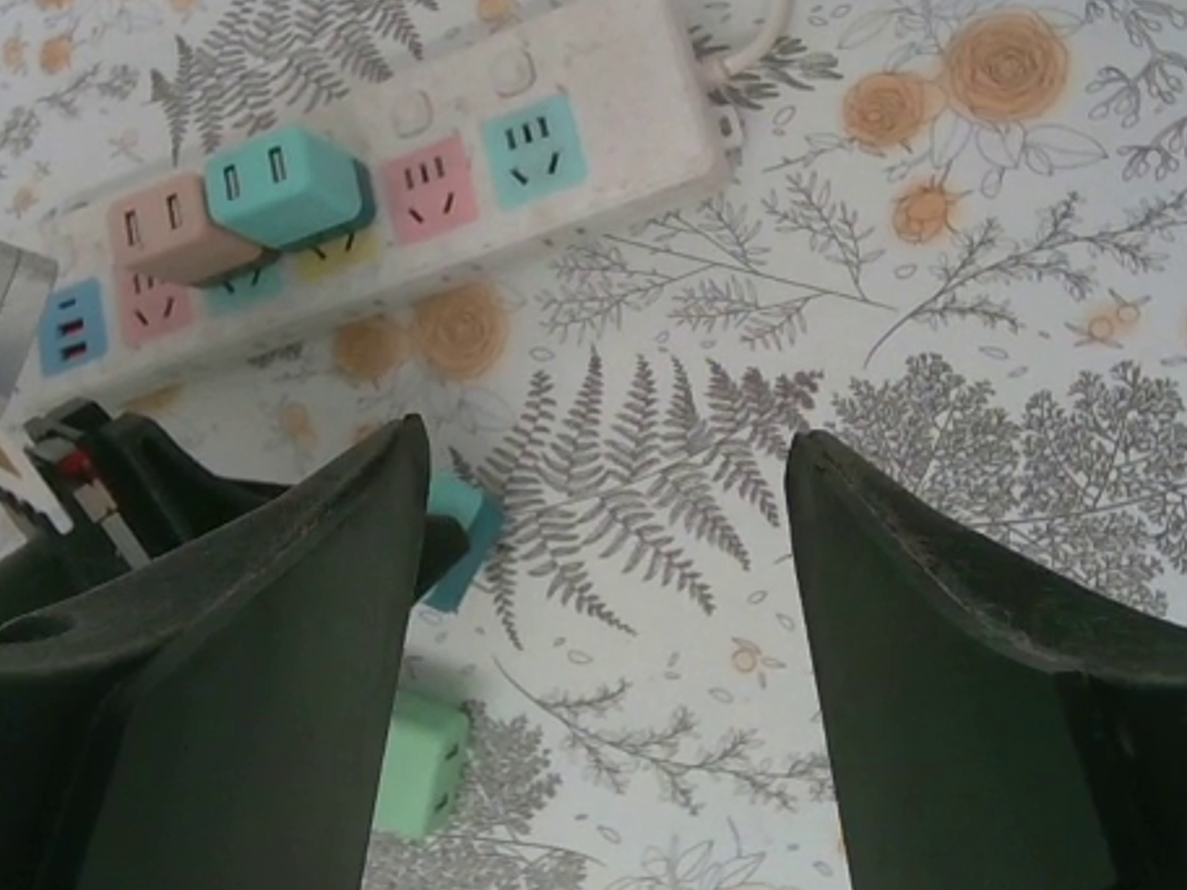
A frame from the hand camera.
Give me the depth of the teal plug seen at column 456, row 500. In cm, please. A rough figure will do. Say it as you would aloud. Answer: thirty-five centimetres
What's the camera's distance to the teal cube seen at column 287, row 188? In cm, please. A rough figure will do. Say it as you would aloud. Answer: thirty-four centimetres
The teal cube seen at column 287, row 188 less wide than 4 centimetres? Answer: no
